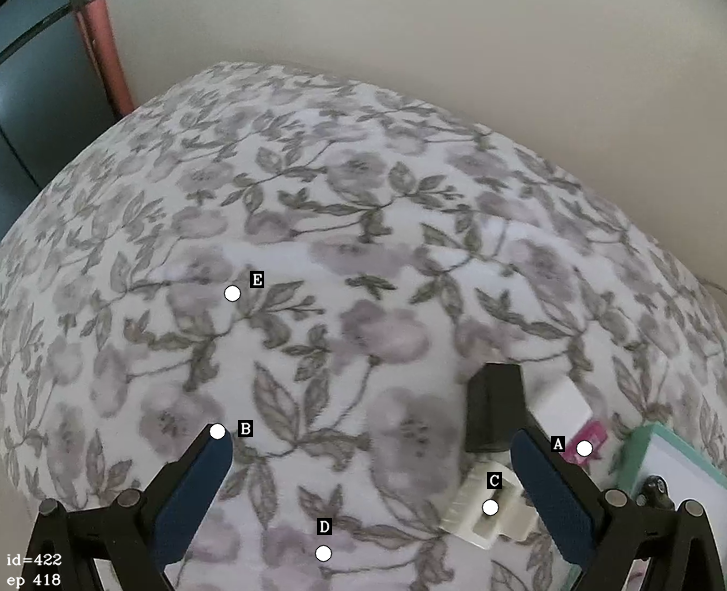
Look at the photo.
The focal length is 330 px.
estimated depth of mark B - 3.7 in
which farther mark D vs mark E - mark E
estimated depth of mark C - 6.5 in
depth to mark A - 7.3 in
